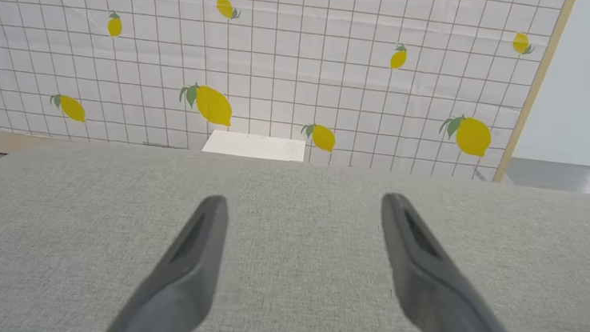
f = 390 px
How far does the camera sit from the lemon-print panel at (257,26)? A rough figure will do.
The lemon-print panel at (257,26) lies at roughly 31 in from the camera.
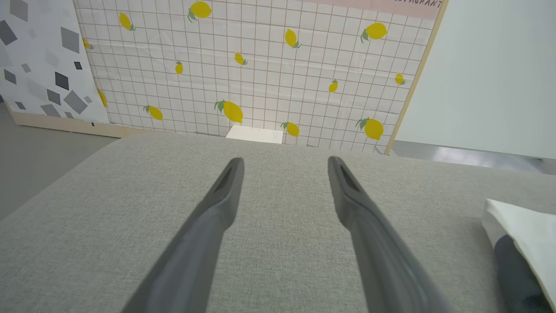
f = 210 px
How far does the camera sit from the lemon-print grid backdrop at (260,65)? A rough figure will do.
The lemon-print grid backdrop at (260,65) lies at roughly 30 in from the camera.
